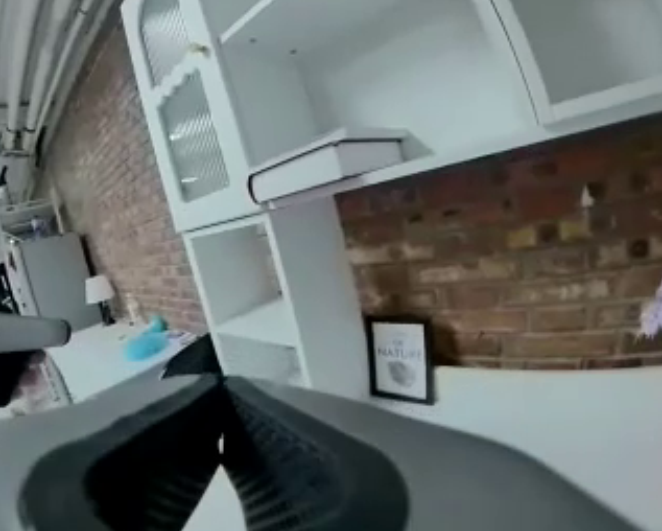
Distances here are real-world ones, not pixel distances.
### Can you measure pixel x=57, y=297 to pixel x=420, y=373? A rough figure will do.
approximately 2.57 m

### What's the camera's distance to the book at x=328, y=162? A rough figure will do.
approximately 0.42 m

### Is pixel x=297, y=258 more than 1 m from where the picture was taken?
no

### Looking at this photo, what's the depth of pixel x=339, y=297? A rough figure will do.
approximately 0.72 m

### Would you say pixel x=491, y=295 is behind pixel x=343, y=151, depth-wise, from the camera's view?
yes

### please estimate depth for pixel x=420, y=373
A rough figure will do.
approximately 0.75 m

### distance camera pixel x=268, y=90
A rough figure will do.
approximately 0.57 m

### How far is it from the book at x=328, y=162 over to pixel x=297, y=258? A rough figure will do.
approximately 0.23 m

